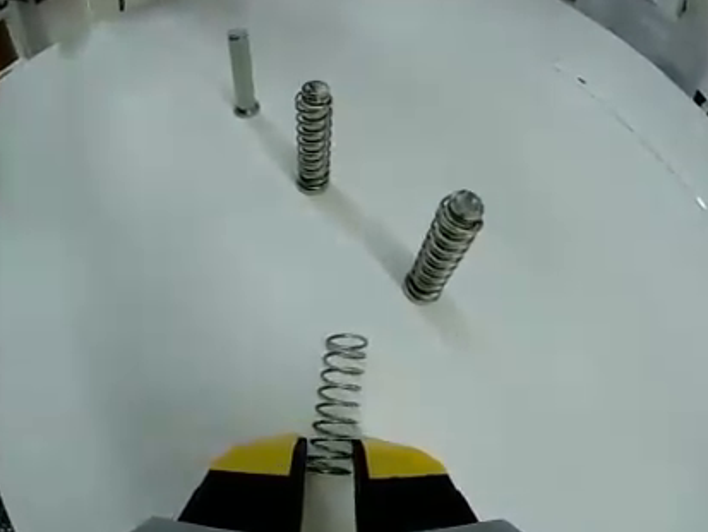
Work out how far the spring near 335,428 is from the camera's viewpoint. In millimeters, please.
About 126 millimeters.
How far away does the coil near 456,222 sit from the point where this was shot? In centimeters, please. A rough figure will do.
The coil near 456,222 sits about 11 centimeters away.
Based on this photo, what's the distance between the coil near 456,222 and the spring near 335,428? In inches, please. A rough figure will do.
Estimated: 3 inches.
